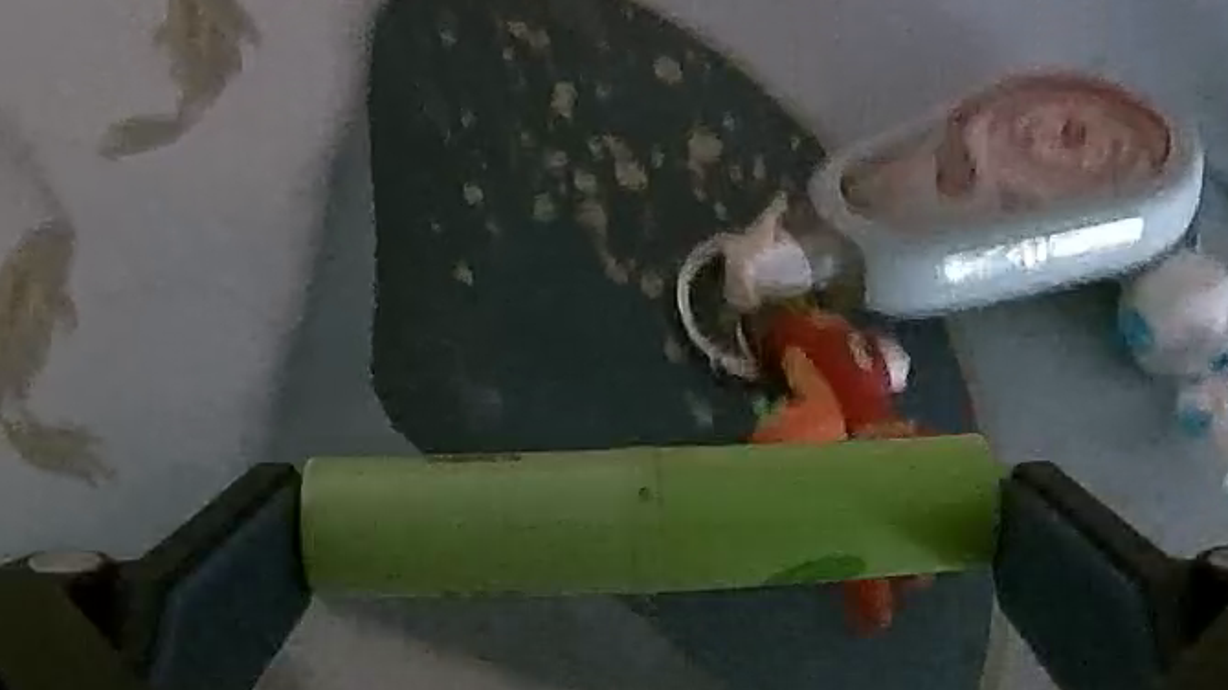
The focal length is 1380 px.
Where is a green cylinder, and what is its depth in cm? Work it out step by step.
Pixel: (898, 505)
Endpoints: (647, 449), (652, 592)
Apparent size = √((652 − 647)² + (592 − 449)²) = 143 px
Actual size ≈ 1.5 cm
Depth = focal length × actual size ÷ apparent size = 1380 × 1.5 ÷ 143 = 14.5 cm
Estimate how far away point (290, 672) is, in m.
0.18
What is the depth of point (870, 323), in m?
0.23
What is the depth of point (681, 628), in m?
0.20
